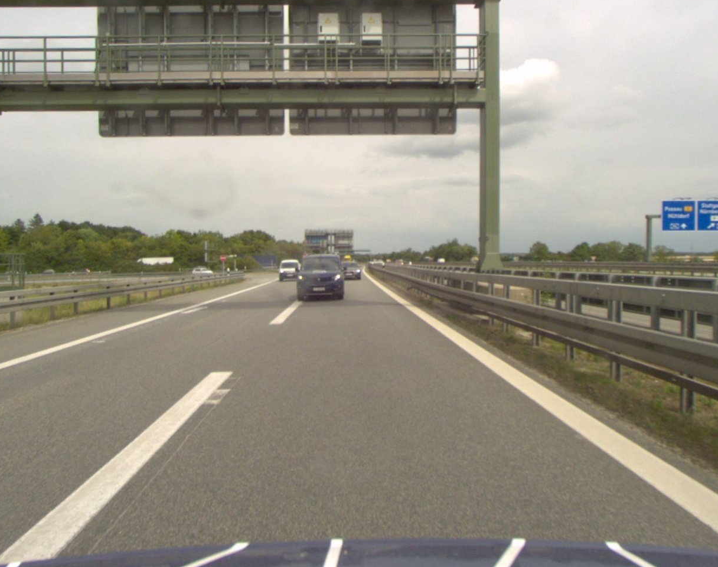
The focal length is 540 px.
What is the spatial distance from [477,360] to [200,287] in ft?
90.7

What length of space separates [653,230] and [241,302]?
66.7 m

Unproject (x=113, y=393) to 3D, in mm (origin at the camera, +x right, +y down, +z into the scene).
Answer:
(-3235, 1439, 6960)

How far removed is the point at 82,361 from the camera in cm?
946

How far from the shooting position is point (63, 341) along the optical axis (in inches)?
479

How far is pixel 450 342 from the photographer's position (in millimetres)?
10712

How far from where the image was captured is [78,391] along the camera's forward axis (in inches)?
281

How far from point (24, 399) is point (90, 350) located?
12.6 feet

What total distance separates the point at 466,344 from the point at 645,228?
72.5 metres

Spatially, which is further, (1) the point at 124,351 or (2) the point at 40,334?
(2) the point at 40,334

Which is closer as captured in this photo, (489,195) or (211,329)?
(211,329)

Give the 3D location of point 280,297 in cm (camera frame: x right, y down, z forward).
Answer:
(-357, 64, 2392)

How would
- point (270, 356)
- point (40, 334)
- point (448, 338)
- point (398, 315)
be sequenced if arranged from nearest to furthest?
1. point (270, 356)
2. point (448, 338)
3. point (40, 334)
4. point (398, 315)

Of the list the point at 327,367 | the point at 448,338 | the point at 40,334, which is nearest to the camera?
the point at 327,367

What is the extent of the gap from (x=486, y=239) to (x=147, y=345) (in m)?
8.97

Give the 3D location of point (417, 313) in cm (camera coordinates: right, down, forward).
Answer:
(165, 88, 1567)

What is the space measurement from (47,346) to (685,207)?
78567 millimetres

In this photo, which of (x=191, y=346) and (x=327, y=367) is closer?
(x=327, y=367)

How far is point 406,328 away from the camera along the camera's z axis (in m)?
12.7

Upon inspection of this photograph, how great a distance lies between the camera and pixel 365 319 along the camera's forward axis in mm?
14663

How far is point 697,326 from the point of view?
16.0 feet

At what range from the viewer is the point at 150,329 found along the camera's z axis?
44.8 ft

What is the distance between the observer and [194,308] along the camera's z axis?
19.8m
